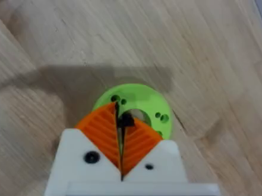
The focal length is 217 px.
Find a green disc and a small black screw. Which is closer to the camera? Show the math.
Green disc: pixel (153, 103), depth ~ 22.4 cm
Small black screw: pixel (126, 121), depth ~ 18.0 cm
Compare the depths: 18.0 < 22.4
Answer: small black screw
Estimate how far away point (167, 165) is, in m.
0.139
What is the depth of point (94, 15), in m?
0.222
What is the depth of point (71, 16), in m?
0.217
